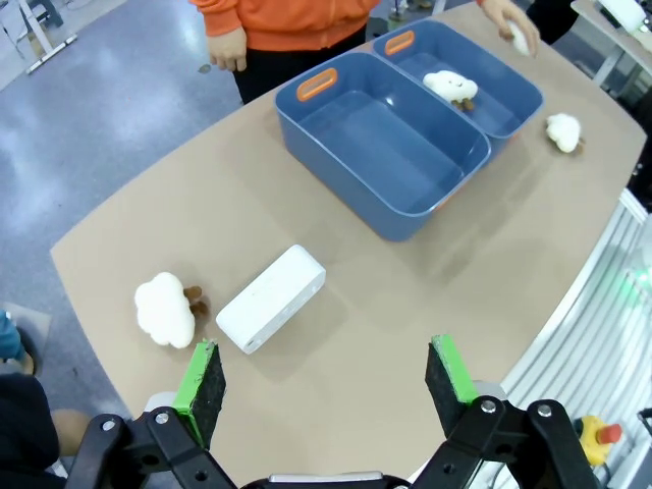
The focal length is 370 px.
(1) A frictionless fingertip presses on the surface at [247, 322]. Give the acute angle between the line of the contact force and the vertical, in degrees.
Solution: 7°
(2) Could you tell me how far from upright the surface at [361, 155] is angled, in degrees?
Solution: 89°
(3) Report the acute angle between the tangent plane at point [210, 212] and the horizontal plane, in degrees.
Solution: 0°
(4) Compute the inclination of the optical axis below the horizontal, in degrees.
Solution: 66°
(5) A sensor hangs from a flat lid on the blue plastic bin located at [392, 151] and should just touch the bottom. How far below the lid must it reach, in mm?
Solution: 83 mm
